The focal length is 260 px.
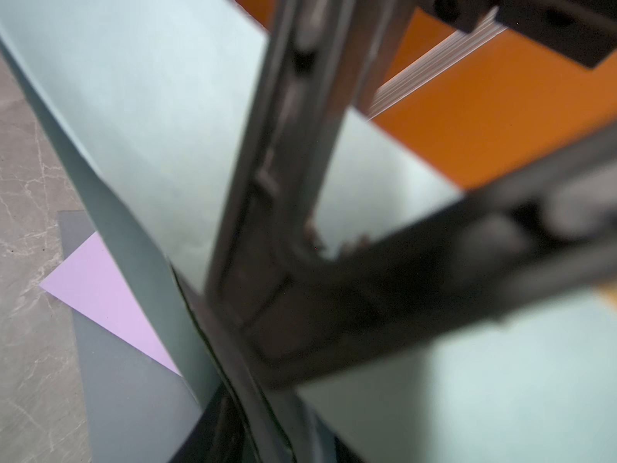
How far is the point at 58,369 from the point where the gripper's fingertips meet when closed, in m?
0.206

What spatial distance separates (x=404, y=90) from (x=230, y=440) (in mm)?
829

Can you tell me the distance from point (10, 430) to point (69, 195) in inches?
6.37

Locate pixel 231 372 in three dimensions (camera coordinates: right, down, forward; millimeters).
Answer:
(-22, 38, 74)

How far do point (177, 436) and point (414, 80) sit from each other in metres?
0.827

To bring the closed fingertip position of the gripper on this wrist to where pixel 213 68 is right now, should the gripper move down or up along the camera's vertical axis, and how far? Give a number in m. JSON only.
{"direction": "up", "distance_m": 0.072}

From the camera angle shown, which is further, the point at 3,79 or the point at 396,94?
the point at 396,94

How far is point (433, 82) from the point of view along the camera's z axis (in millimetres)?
679

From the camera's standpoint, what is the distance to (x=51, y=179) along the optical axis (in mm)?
205

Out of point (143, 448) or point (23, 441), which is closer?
point (23, 441)

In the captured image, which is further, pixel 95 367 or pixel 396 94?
pixel 396 94

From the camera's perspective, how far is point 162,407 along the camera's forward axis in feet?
0.734

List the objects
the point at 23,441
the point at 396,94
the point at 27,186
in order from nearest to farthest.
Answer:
the point at 23,441 → the point at 27,186 → the point at 396,94

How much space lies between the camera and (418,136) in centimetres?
67.0

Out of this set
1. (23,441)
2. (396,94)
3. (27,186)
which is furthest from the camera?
(396,94)

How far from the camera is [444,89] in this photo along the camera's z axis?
653 millimetres

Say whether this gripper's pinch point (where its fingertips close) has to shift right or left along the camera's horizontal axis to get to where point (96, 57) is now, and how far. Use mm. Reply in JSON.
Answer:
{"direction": "left", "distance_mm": 30}

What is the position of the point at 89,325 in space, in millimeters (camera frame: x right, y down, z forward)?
(-179, 72, 200)

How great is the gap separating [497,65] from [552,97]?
0.140m

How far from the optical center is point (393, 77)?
0.721m

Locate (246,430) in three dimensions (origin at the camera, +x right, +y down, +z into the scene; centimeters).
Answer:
(-1.8, 5.4, 7.6)

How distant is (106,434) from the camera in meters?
0.192

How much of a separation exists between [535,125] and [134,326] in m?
0.682

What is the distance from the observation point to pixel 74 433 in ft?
0.592

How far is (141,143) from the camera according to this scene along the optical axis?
43mm

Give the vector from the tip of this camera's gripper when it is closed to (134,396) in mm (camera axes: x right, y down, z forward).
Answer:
(-141, 81, 114)
